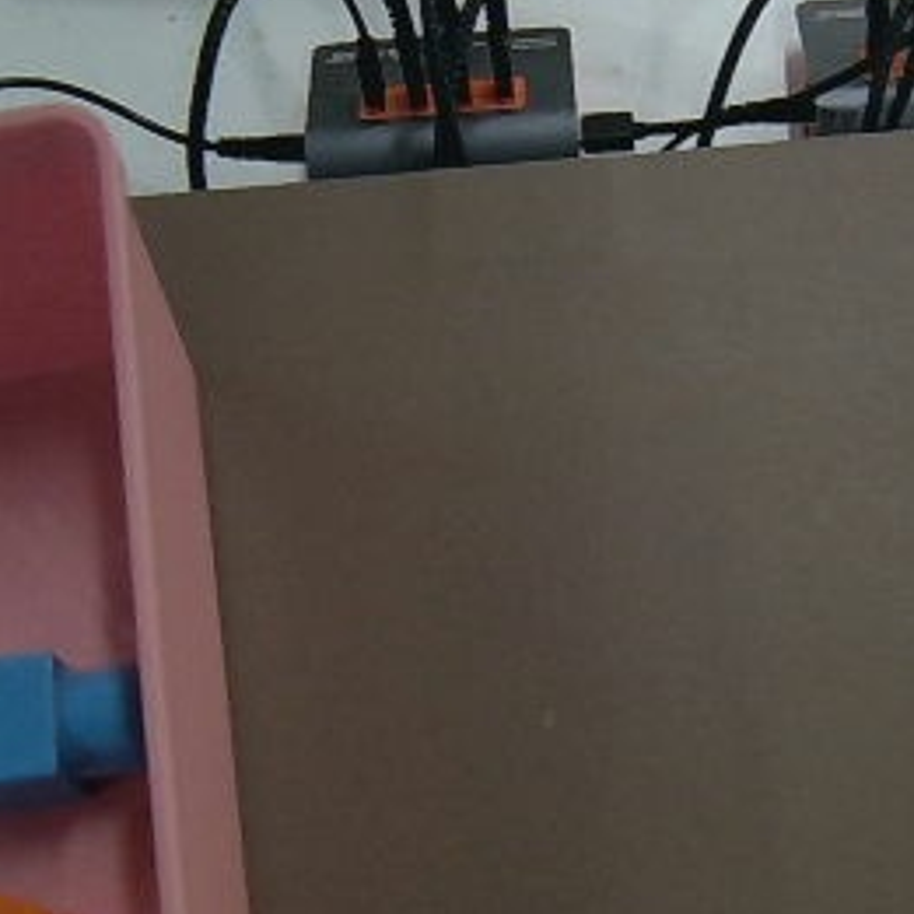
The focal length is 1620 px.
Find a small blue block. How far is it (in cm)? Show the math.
Pixel: (26, 730)
Edges: (5, 656), (26, 805)
Size in the image = sqrt((26 - 5)^2 + (805 - 656)^2) = 150 px
Real size: about 3.6 cm
Distance from the camera = focal length * real size / size in the image = 1620 * 3.6 / 150 = 38.9 cm
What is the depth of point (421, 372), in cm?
44.5
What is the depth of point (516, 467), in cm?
43.7
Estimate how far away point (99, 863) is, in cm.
40.1
